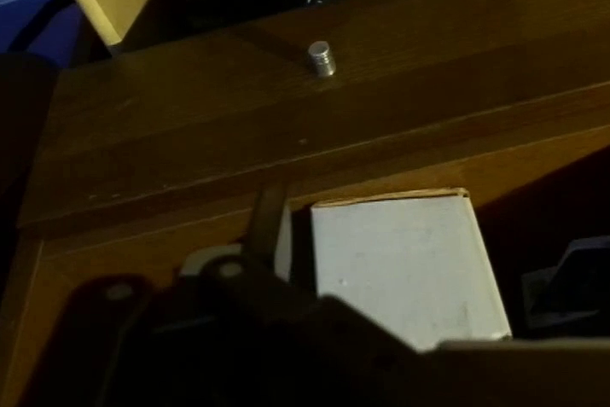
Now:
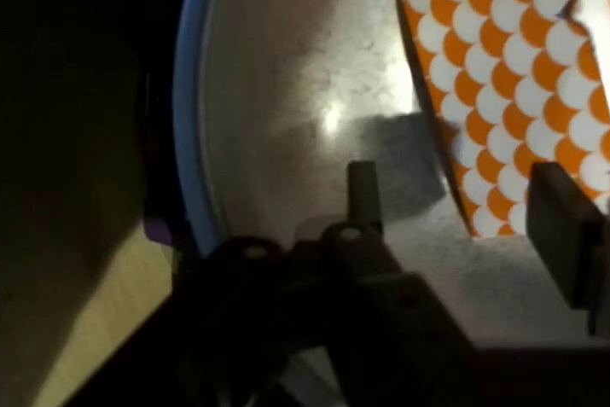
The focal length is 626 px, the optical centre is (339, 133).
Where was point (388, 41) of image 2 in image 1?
out of view
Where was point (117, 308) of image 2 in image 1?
out of view
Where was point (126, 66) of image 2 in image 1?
out of view
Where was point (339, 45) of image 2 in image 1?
out of view
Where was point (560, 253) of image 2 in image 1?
on the gripper
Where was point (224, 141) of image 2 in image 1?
out of view
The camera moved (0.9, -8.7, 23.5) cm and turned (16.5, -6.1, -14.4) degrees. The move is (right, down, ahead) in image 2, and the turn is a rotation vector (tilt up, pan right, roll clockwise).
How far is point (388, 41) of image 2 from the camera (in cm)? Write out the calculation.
Same point in image 1: out of view, so can't triangulate
Depth by eye ~ 20.6 cm
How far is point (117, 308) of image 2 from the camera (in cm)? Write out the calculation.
Same point in image 1: out of view, so can't triangulate
Depth by eye ~ 27.4 cm
